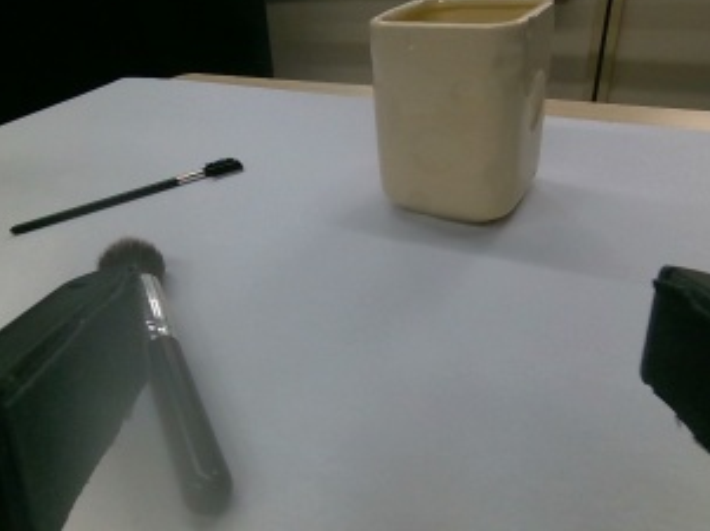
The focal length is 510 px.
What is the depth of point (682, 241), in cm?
25.9
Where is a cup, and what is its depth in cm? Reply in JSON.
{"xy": [458, 46], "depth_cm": 23.7}
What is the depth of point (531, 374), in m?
0.20
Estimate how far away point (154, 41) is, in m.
1.21
